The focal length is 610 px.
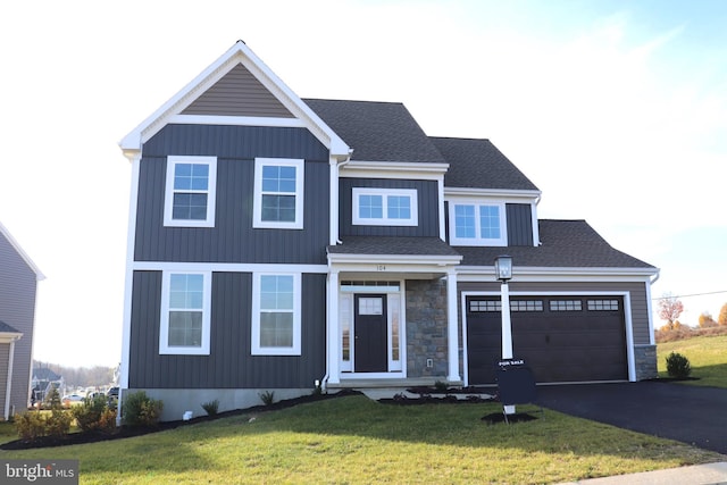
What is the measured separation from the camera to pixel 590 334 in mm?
17188

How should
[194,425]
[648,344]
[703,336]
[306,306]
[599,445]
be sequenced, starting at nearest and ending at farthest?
[599,445] → [194,425] → [306,306] → [648,344] → [703,336]

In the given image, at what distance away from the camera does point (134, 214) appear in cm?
1412

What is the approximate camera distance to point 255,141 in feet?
48.2

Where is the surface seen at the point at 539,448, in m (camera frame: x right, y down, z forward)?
(2.44, 2.86, 8.41)

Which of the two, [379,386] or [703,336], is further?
[703,336]

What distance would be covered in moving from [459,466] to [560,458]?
1363 millimetres

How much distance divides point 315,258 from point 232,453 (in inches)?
249

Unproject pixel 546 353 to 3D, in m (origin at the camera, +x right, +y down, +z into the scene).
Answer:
(5.09, 3.09, 16.81)

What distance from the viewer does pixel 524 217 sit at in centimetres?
1823

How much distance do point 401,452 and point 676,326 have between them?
44.5 m

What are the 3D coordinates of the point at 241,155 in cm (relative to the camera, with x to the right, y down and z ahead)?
(-295, -211, 1461)

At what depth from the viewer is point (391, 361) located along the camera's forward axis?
15219 mm

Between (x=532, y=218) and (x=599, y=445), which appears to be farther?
(x=532, y=218)

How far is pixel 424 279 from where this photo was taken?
51.1 feet

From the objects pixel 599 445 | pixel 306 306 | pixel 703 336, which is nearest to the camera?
pixel 599 445

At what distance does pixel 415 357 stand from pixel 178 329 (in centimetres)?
574

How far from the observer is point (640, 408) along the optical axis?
38.4ft

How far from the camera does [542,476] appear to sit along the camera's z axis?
23.4 ft

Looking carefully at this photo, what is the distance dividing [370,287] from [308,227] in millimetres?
2276

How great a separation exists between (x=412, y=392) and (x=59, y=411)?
298 inches

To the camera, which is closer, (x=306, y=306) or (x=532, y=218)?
(x=306, y=306)

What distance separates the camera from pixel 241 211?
14430mm
